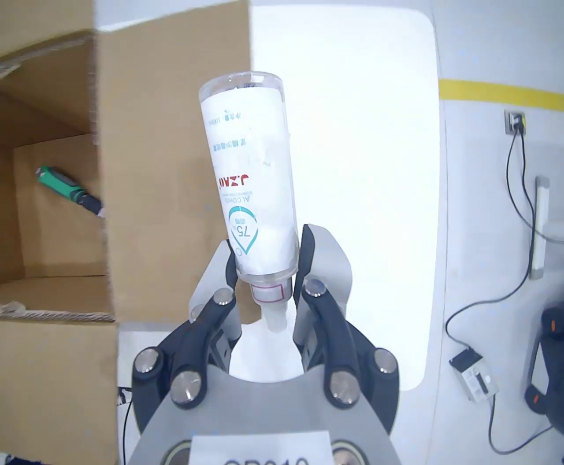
In the actual world, the point at (450, 317) is how far from the point at (207, 318)? ~120.4cm
Which has more distance from the camera: the point at (365, 164) or the point at (207, 318)? It's the point at (365, 164).
how far the point at (365, 164) from the point at (230, 240) Estimated: 27.2cm.
Tell me the distance from the viewpoint to the point at (371, 94). Looks like 30.5cm.
From the camera's point of view, is the point at (230, 240) or the point at (467, 246) farther away? The point at (467, 246) is more distant.
Let me know the depth of the point at (450, 317). Estimated at 89.1cm.
How far is the point at (401, 445) from where the picture was taken? Roughly 90.4cm.
